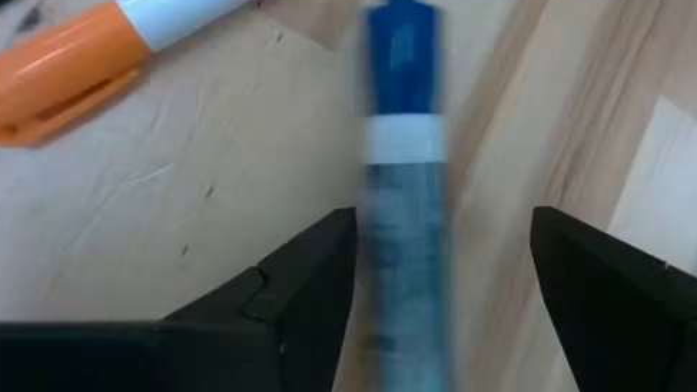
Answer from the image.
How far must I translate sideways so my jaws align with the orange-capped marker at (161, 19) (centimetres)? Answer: left 5.5 cm
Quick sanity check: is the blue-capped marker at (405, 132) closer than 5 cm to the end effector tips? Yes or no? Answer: yes
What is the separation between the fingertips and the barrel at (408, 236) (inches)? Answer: approximately 0.7 in
